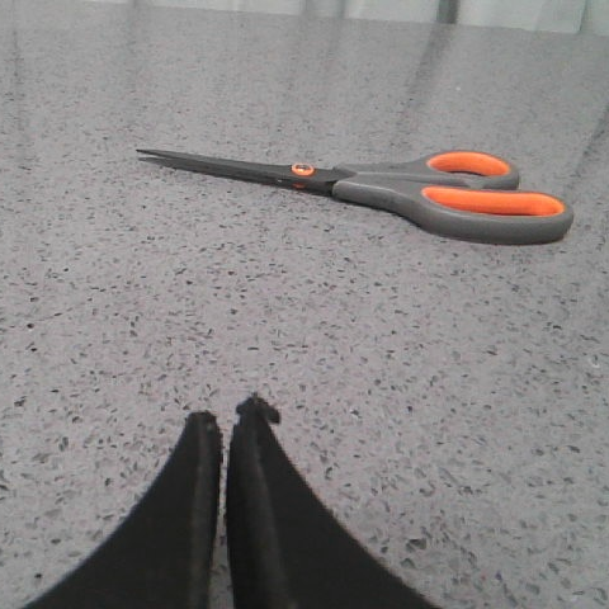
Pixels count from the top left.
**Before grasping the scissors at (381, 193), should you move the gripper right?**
yep

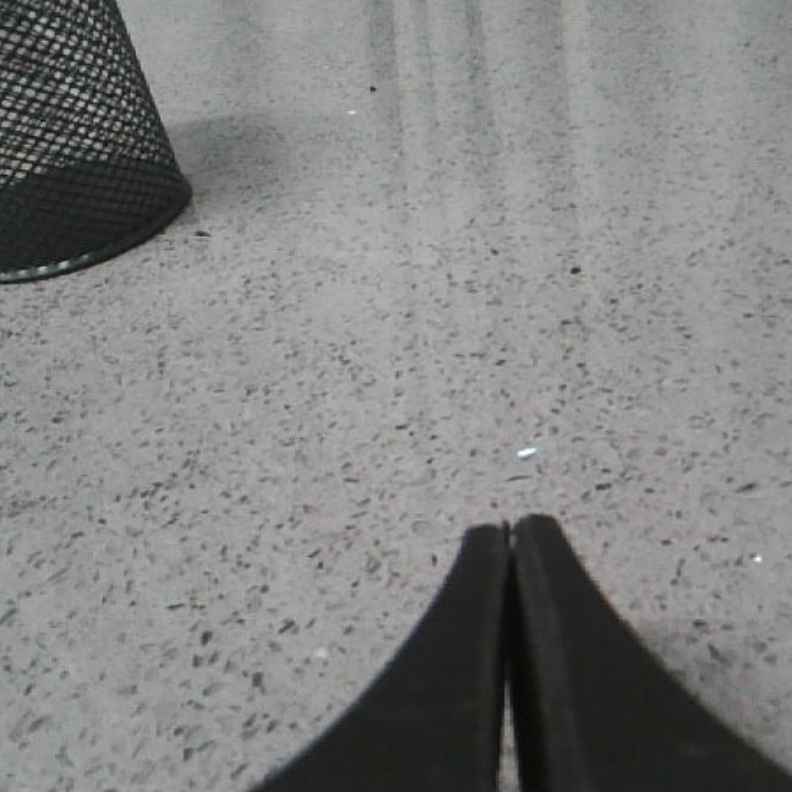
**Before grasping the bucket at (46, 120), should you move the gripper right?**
nope

